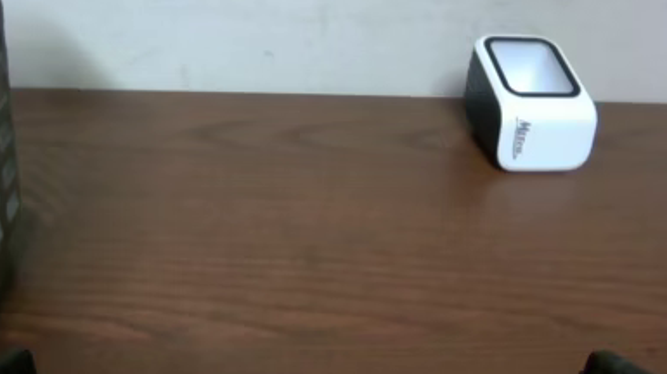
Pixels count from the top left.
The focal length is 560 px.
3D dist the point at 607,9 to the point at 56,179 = 56.9 cm
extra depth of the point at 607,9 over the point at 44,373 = 32.6 cm
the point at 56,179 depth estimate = 43.6 cm
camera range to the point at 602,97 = 66.6 cm
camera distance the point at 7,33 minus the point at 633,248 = 12.5 cm
